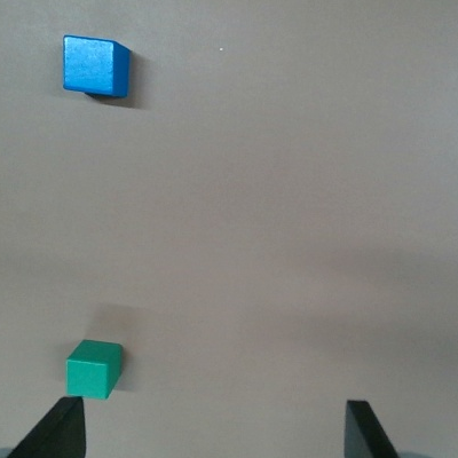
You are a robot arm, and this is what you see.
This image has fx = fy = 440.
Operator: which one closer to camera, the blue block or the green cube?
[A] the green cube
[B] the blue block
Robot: B
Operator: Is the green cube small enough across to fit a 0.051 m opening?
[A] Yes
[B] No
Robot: B
